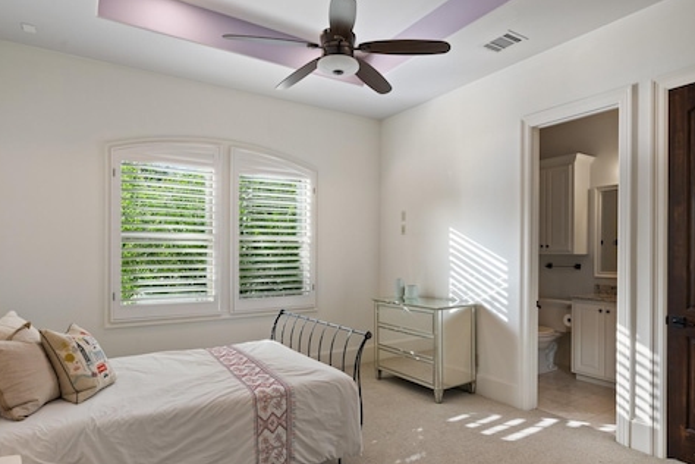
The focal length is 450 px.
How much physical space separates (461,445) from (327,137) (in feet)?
11.4

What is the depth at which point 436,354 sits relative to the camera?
4.00 m

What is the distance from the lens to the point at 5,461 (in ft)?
5.38

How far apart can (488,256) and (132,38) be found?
3.41 m

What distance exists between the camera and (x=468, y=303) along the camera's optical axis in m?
4.29

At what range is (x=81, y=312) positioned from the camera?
3.85 metres

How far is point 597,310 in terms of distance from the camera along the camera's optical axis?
452 cm

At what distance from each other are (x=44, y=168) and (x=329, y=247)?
8.92 ft

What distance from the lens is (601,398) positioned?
4053 mm

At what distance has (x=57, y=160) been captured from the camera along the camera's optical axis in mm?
3811

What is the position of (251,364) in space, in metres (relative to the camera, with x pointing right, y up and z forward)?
(-0.62, -0.86, 2.91)

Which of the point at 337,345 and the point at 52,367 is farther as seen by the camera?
the point at 337,345

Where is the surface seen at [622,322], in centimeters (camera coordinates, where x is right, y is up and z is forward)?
(193, -64, 308)

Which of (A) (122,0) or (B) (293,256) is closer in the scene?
(A) (122,0)

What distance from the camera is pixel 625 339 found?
306 centimetres

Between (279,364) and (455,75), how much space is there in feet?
9.70

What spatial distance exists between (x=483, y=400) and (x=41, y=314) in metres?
3.81

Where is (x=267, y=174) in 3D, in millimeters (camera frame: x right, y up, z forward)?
(-825, 596, 4781)

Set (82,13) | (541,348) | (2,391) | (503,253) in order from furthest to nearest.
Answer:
(541,348)
(503,253)
(82,13)
(2,391)

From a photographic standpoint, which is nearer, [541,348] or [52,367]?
[52,367]

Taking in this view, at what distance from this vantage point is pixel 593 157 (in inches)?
202

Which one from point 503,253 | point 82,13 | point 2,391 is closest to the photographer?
point 2,391

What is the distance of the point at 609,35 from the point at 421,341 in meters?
2.86
